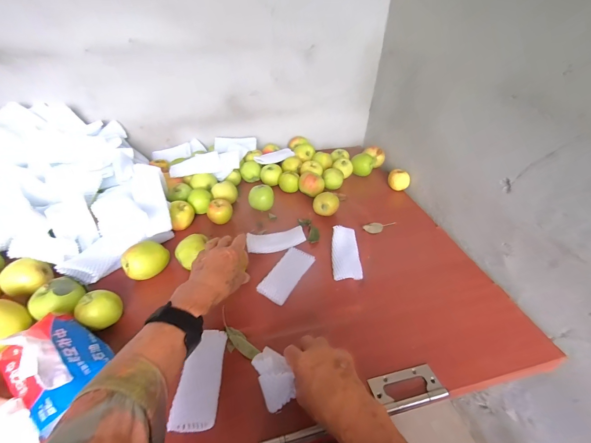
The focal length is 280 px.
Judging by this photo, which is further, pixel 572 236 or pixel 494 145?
pixel 494 145

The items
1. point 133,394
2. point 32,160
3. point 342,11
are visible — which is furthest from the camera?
point 342,11

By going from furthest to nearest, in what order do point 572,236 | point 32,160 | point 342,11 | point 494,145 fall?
point 342,11 > point 32,160 > point 494,145 > point 572,236

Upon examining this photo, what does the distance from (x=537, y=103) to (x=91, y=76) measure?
0.924 m

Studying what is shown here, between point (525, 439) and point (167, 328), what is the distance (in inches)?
26.84

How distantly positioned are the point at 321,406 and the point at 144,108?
826mm

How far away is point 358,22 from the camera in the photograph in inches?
30.62

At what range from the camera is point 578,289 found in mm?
411

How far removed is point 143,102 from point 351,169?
0.600 metres

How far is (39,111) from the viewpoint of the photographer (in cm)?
69.0

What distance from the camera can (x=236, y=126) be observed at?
33.79 inches

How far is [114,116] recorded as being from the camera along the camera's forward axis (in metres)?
0.752

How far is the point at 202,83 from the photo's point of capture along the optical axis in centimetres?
77.0

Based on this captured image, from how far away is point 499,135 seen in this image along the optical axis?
1.626 ft

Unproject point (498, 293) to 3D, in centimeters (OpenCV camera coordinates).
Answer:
(37.2, 13.2, 51.5)

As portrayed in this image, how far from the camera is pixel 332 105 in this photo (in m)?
0.898

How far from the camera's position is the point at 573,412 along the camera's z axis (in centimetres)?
43.9

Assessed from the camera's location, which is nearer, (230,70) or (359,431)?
(359,431)

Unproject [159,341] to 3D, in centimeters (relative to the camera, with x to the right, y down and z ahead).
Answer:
(-13.6, 12.0, 28.0)

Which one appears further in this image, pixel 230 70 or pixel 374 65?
pixel 374 65

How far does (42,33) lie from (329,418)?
0.921m

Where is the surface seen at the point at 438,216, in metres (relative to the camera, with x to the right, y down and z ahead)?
(0.348, -0.013, 0.682)

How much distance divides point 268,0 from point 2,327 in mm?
829
